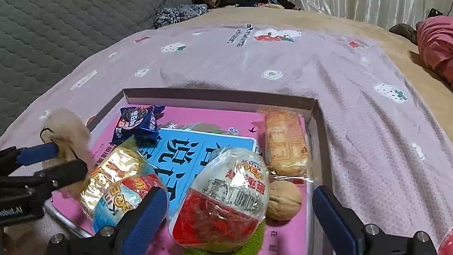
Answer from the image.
Input: Would a rightward swipe starting at the yellow wafer pack at pixel (x=115, y=172), as seen by the camera, head toward the walnut?
Output: Yes.
Input: If the walnut were in the middle of the frame, which direction, right or left, would the camera turn to put the yellow wafer pack at pixel (x=115, y=172) there instead?
Output: Left.
Input: With one ping from a sonar on the camera, would it pick up the echo off the red-and-white egg-shaped snack before the one off the yellow wafer pack at pixel (x=115, y=172)?
Output: Yes.
